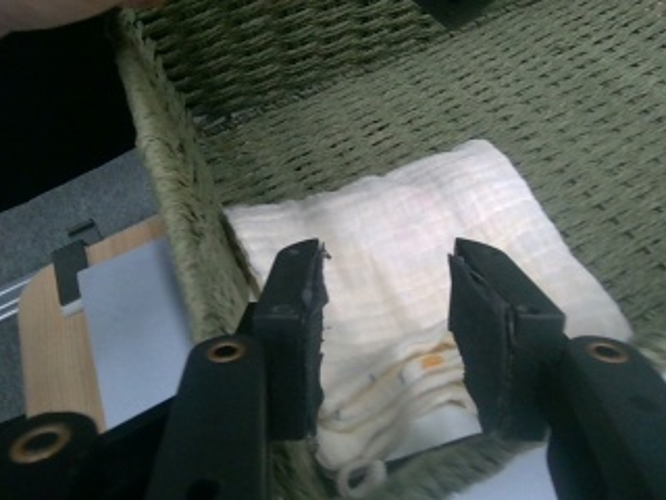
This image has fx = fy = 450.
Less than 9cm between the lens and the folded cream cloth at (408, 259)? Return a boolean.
false
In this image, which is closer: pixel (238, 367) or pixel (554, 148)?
pixel (238, 367)
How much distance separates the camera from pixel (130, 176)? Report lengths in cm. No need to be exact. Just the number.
127
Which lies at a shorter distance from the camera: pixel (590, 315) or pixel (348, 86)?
pixel (590, 315)
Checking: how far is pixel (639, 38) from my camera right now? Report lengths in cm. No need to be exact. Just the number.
30
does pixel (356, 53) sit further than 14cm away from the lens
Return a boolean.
true
